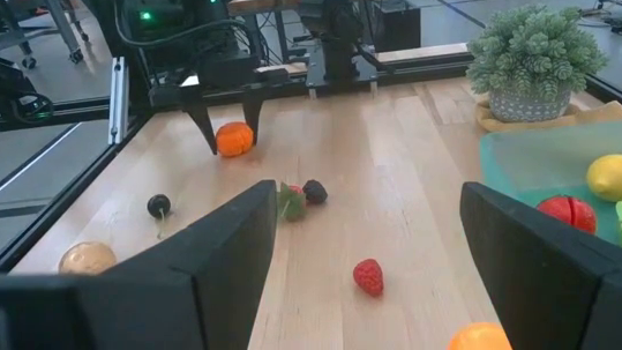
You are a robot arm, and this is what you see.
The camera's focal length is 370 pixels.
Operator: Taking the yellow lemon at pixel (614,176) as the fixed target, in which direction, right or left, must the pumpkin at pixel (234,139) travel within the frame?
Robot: right
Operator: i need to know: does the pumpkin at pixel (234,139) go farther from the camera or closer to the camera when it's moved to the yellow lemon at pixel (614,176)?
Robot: closer
